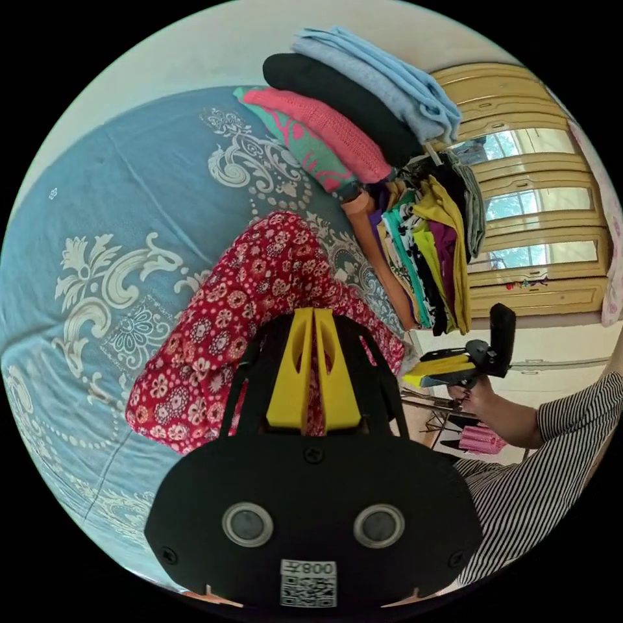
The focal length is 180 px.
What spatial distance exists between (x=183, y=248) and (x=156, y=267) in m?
0.052

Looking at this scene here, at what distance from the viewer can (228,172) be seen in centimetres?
26.6

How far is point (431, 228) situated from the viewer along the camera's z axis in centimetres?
35.0

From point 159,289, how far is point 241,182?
0.251m

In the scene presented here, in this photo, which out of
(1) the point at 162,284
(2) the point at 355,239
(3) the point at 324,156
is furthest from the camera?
(2) the point at 355,239

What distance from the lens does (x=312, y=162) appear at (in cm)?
35.0

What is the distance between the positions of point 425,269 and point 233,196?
48.9cm

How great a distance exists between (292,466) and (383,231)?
50.5cm

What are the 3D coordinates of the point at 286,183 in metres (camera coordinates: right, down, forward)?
(-0.064, -0.307, 0.347)

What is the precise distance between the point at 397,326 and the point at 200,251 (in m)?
0.600

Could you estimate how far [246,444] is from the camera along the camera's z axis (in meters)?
0.049

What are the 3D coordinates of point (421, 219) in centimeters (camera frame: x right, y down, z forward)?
(26.3, -24.4, 36.4)

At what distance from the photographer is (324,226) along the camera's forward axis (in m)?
0.414

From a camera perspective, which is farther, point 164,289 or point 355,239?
point 355,239

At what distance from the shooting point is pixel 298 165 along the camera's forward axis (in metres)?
0.367

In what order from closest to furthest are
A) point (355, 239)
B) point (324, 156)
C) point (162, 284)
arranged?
point (162, 284) < point (324, 156) < point (355, 239)

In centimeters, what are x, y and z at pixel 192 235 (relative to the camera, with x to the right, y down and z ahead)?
(-19.9, -13.5, 23.9)

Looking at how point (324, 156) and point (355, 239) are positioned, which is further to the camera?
point (355, 239)

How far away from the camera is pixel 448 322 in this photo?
494 millimetres

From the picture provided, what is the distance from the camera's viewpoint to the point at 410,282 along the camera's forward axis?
0.490 meters

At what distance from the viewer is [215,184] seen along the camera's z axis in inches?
9.95

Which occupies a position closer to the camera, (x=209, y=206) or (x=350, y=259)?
(x=209, y=206)

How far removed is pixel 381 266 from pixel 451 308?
250 millimetres
